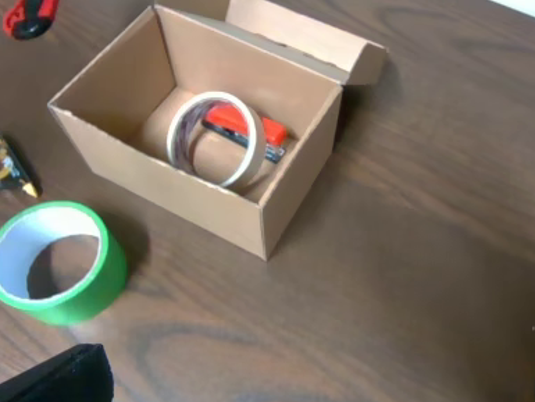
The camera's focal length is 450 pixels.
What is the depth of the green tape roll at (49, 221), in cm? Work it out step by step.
True size ≈ 9.7 cm
Opposite edges: (17, 216), (90, 316)
Size in the image = √((90 − 17)² + (316 − 216)²) = 124 px
Distance = focal length × true size / size in the image = 450 × 9.7 / 124 = 35.2 cm
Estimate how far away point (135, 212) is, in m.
0.414
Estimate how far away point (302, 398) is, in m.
0.351
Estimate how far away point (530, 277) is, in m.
0.412
